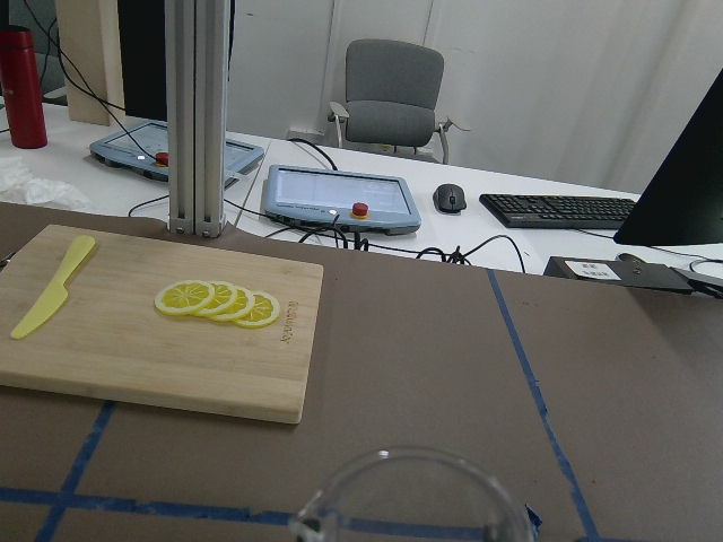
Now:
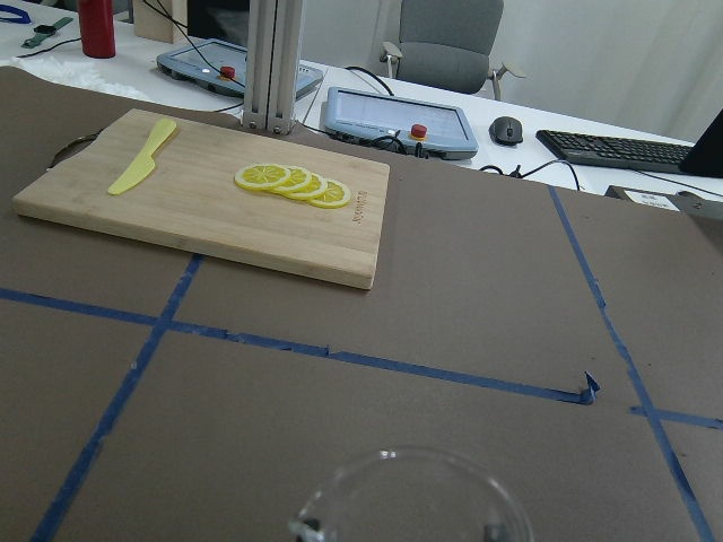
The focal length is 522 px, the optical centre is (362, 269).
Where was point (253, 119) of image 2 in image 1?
[180, 224]
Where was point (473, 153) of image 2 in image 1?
[417, 226]
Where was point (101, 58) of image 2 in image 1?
[31, 148]
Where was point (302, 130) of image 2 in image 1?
[233, 230]
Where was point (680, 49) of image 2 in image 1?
[614, 95]
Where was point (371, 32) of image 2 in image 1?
[318, 91]
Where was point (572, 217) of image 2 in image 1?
[511, 305]
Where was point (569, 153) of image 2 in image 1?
[512, 217]
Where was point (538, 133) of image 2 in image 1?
[481, 197]
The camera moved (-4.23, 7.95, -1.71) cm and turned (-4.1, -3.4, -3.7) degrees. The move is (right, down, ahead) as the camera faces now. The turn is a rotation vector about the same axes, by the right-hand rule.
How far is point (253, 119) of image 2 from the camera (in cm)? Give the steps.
In image 1: (180, 224)
Lens distortion: small
Without the rotation = (180, 224) rotated by (4.1, 3.4, 3.7) degrees = (217, 177)
Parallax in y = 177 - 119 = 58 px
Pixels from centre = 177 - 269 = -92 px
Depth = (focal length * move down - pixels from centre * move ahead) / parallax = (522 * 7.95 - (-92) * (-1.71)) / 58 = (4149.9 - 157.32) / 58 = 3992.58 / 58 = 68.8 cm
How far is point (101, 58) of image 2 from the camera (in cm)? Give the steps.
In image 1: (31, 148)
Lens distortion: small
Without the rotation = (31, 148) rotated by (4.1, 3.4, 3.7) degrees = (76, 93)
Parallax in y = 93 - 58 = 35 px
Pixels from centre = 93 - 269 = -176 px
Depth = (focal length * move down - pixels from centre * move ahead) / parallax = (522 * 7.95 - (-176) * (-1.71)) / 35 = (4149.9 - 300.96) / 35 = 3848.94 / 35 = 110.0 cm
